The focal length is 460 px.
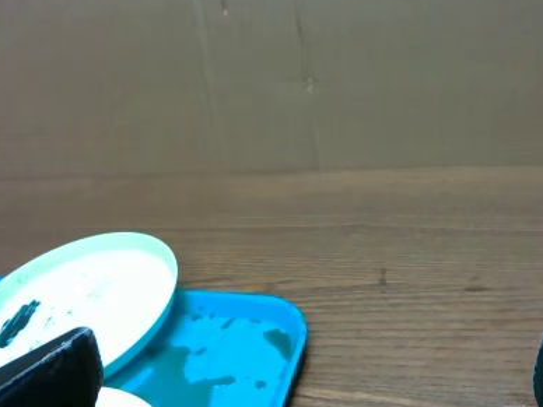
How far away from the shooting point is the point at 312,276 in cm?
43.1

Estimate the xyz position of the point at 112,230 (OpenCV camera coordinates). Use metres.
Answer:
(-0.198, 0.033, 0.594)

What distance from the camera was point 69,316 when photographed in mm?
415

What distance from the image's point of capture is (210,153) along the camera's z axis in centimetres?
69.8

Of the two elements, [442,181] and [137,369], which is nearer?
[137,369]

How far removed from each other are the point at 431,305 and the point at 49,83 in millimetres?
660

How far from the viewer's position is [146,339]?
0.36m

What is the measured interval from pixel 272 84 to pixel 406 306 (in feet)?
1.20

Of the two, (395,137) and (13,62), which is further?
(13,62)

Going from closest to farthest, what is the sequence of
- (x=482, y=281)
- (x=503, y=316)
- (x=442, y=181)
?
(x=503, y=316), (x=482, y=281), (x=442, y=181)

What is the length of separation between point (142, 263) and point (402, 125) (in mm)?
361

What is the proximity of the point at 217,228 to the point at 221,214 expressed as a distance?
3.3 centimetres

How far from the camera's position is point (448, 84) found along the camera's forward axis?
53.9 cm

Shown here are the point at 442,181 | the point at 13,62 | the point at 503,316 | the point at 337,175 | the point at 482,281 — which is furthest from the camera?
the point at 13,62

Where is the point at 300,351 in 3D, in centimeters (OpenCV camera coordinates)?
(2.1, 10.5, 32.6)

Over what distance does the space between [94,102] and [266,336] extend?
1.700 feet

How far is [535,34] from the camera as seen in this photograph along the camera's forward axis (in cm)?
48.2

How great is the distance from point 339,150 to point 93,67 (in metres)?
0.39

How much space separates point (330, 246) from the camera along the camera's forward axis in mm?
470

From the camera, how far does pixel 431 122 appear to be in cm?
56.8

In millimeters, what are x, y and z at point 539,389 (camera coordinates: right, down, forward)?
(55, 39, 90)

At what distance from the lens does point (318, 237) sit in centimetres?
49.1
